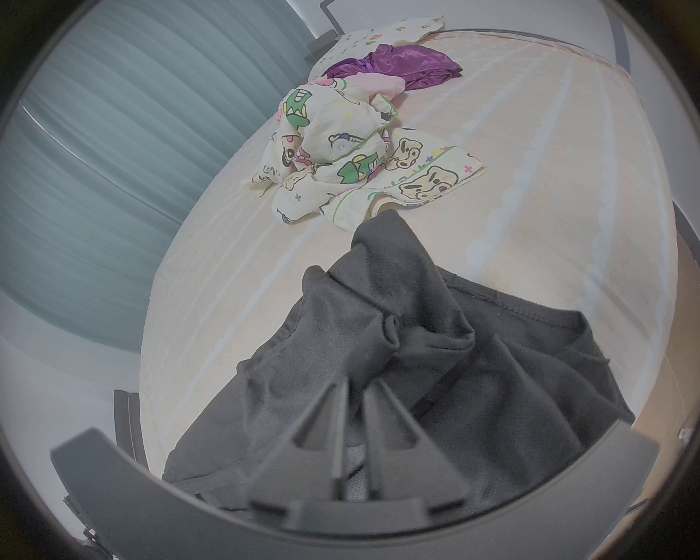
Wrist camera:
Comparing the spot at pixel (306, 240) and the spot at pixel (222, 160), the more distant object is the spot at pixel (222, 160).
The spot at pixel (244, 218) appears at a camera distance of 31.3 centimetres.
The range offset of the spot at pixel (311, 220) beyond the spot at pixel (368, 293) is 6.6 centimetres.
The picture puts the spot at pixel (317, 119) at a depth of 12.8 centimetres.
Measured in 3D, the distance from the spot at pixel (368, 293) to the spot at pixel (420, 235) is 5.9 centimetres.
